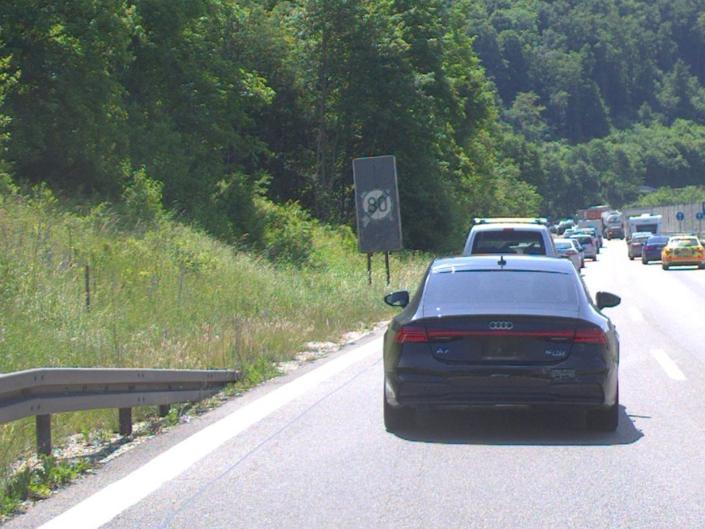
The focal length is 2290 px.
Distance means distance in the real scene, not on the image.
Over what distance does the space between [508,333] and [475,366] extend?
1.14 feet

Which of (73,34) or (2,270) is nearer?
(2,270)

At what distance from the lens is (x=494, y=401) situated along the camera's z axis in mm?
17133

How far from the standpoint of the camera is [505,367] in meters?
17.3

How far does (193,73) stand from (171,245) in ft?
58.3

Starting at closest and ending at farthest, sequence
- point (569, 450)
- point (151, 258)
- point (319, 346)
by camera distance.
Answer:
point (569, 450) < point (319, 346) < point (151, 258)

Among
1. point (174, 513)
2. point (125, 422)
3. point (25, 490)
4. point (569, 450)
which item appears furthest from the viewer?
point (125, 422)

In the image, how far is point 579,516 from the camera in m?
12.8

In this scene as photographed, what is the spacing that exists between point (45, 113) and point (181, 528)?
130 feet

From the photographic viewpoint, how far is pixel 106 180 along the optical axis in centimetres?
5404

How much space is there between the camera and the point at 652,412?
2040 centimetres

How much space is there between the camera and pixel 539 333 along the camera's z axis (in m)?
17.0

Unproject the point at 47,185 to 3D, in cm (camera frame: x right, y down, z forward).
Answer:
(-620, -160, 4691)

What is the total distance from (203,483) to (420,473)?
151 cm

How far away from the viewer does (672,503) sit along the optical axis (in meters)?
13.4

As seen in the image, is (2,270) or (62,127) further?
(62,127)

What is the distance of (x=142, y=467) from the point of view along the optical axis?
1547 centimetres

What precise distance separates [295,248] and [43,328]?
107 feet

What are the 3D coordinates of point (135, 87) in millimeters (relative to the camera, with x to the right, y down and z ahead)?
(-5038, -4090, 53340)

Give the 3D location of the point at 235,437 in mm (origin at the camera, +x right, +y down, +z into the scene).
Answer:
(-903, 1332, 17726)

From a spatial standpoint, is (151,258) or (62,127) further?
(62,127)

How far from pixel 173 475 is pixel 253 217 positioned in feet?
147

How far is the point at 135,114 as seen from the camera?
2218 inches
